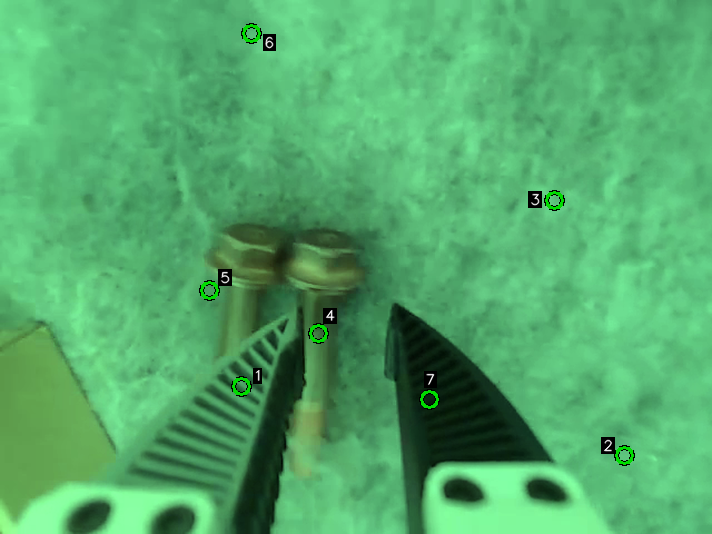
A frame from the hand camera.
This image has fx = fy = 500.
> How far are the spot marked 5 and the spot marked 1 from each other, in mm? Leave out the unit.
53
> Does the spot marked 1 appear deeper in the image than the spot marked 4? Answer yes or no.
No.
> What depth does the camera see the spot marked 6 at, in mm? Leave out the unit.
123
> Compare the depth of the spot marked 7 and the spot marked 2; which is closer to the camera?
spot marked 7
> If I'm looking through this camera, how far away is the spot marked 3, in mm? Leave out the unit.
128
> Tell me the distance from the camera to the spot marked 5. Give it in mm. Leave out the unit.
146
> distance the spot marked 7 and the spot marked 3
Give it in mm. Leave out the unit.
66
